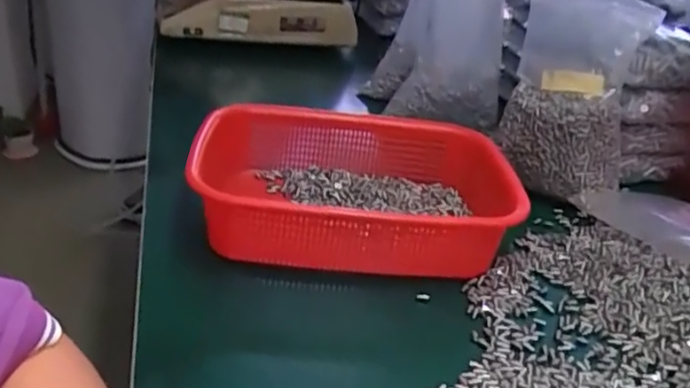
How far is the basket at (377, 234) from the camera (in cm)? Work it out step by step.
Endpoints: (186, 176), (529, 211)
Physical span ≈ 32.2 cm
Apparent span = √((529 − 186)² + (211 − 176)²) = 345 px
Focal length ≈ 640 px
Distance = focal length × physical span ÷ apparent span = 640 × 32.2 ÷ 345 = 59.7 cm
